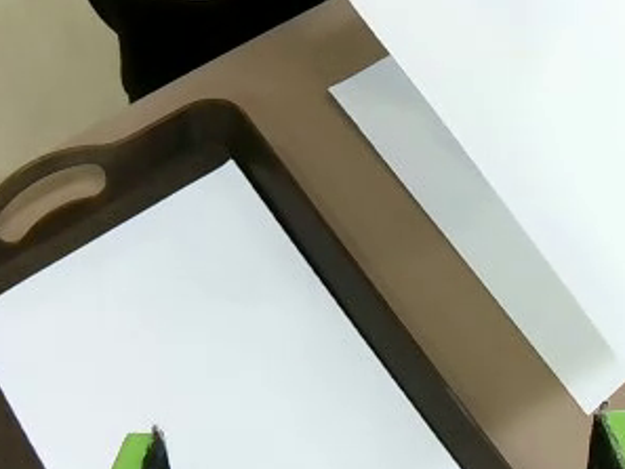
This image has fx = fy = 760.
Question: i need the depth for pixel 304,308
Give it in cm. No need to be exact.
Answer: 49 centimeters, roughly.

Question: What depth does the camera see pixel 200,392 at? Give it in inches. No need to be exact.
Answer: I'd say 18 inches.

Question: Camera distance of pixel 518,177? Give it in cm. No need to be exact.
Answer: Somewhere near 38 centimeters.

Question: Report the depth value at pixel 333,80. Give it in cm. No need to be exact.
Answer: Somewhere near 56 centimeters.

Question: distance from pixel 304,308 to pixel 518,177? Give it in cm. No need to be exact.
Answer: It comes to 17 centimeters.

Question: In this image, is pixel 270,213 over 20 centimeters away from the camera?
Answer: yep

